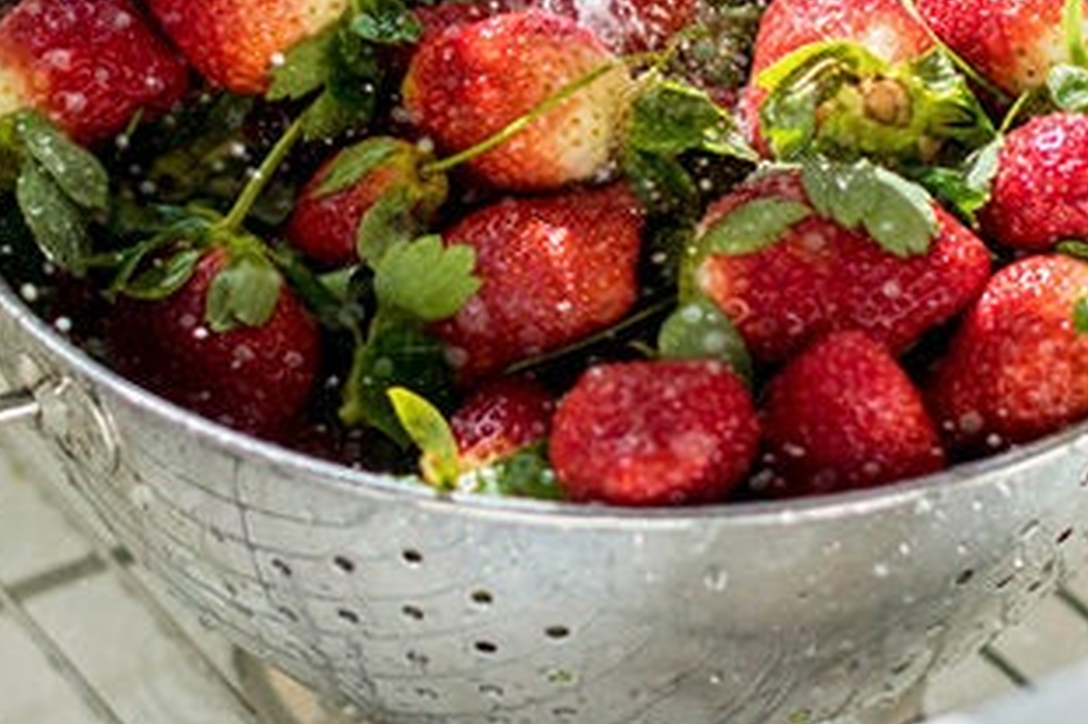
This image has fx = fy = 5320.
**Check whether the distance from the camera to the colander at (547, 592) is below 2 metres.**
yep

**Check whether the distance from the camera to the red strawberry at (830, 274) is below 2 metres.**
yep

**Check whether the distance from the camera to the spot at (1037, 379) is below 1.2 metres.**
yep

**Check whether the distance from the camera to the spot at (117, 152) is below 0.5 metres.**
nope

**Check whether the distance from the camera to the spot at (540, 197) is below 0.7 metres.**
nope

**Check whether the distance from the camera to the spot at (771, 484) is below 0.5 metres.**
nope

